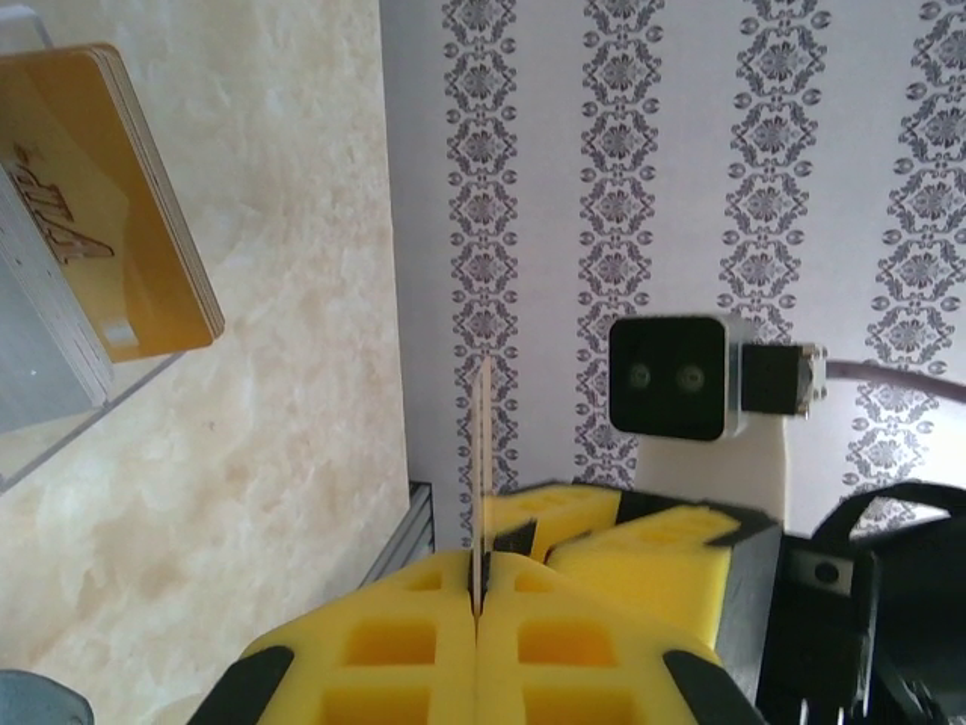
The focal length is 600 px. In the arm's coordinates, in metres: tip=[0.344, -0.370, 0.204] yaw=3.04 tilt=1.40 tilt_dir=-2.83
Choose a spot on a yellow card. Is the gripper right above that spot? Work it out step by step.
Yellow card: at (113, 227)
Where the gripper would land: left of the picture
Error right in the picture: about 0.052 m
Error up in the picture: about 0.069 m
Picture right, in the arm's axes = (cos(yaw), sin(yaw)) = (cos(3.04), sin(3.04)) = (-0.995, 0.101)
Picture up, in the arm's axes = (-sin(yaw), cos(yaw)) = (-0.101, -0.995)
Move = error right * picture right + error up * picture up = 0.052 * (-0.995, 0.101) + 0.069 * (-0.101, -0.995) = (-0.059, -0.063) m
Goal = tip + move = (0.344, -0.370) + (-0.059, -0.063) = (0.285, -0.433) m
Length of the move = sqrt((-0.059)^2 + (-0.063)^2) = 0.086 m
Lined up (within 0.02 m)? 0.086 >= 0.02, so no
